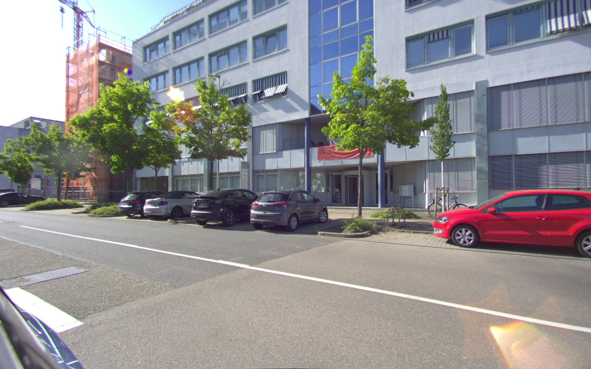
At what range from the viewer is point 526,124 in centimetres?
1506

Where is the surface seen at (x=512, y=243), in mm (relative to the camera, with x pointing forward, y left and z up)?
(7227, -5219, -1362)

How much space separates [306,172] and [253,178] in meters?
4.31

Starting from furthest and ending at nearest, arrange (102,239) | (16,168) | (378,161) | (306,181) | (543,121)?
(16,168)
(306,181)
(378,161)
(543,121)
(102,239)

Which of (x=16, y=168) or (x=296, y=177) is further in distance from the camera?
(x=16, y=168)

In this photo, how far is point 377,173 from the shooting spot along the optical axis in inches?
875

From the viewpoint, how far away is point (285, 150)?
23.7 meters

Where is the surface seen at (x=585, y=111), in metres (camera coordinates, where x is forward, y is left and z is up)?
(13.89, -13.31, 3.16)

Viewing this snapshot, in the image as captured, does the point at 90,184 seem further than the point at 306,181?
Yes

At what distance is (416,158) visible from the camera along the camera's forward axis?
58.9ft

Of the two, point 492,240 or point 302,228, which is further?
point 302,228

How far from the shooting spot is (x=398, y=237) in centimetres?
954

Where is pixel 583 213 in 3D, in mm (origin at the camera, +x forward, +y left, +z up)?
(6629, -6312, -628)

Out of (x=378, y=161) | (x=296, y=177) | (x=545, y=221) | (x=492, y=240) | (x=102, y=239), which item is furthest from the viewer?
(x=296, y=177)

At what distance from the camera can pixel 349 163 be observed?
66.5 ft

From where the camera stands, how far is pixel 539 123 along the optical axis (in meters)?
14.8

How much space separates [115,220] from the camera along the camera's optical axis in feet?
52.7

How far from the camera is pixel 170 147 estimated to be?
65.9 feet

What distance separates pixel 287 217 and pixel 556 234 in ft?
23.6

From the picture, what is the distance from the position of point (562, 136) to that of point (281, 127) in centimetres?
1649

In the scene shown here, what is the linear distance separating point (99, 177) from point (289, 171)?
2662cm

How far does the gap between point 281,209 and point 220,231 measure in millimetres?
2388

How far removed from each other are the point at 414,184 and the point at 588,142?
7.97 m
